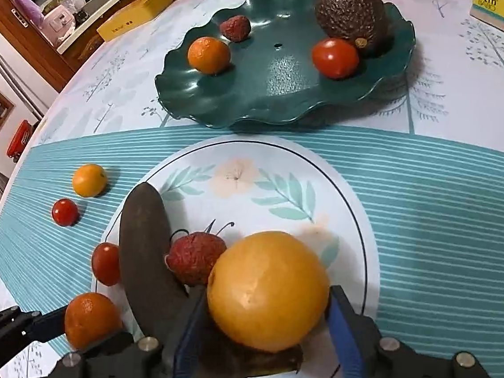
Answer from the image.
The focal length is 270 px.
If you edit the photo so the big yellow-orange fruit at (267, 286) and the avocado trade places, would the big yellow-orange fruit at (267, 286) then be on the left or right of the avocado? Right
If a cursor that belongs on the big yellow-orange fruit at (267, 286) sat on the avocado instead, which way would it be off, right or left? Right
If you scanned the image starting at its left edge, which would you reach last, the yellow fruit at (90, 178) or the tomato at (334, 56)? The tomato
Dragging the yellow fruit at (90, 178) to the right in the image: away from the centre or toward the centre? Toward the centre
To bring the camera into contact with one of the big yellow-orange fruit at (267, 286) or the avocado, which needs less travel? The big yellow-orange fruit
